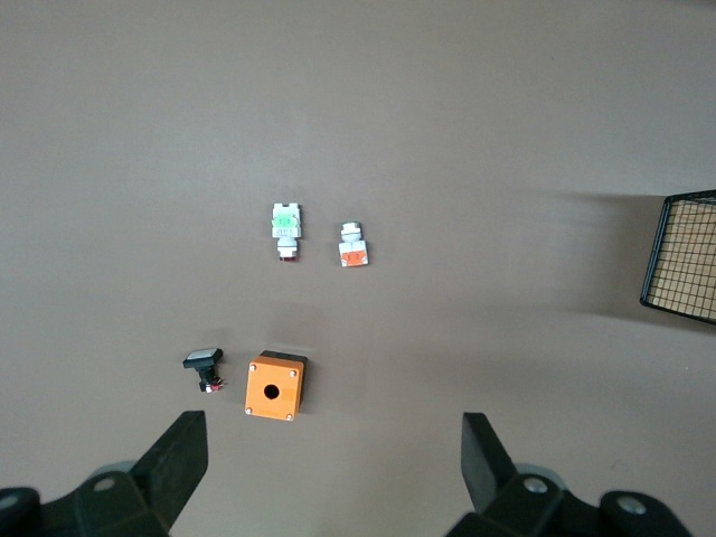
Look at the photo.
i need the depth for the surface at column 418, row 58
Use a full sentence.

From where the picture was taken, the surface at column 418, row 58 is about 610 mm away.

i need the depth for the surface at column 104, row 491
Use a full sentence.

From where the picture was taken, the surface at column 104, row 491 is about 102 mm away.

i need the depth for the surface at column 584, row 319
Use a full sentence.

From where the picture was taken, the surface at column 584, row 319 is about 630 mm away.

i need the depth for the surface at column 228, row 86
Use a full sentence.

From where the picture was taken, the surface at column 228, row 86 is about 631 mm away.

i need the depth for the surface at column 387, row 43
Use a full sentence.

From where the picture was taken, the surface at column 387, row 43 is about 611 mm away.

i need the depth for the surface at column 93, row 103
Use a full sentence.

From where the picture was taken, the surface at column 93, row 103 is about 647 mm away.

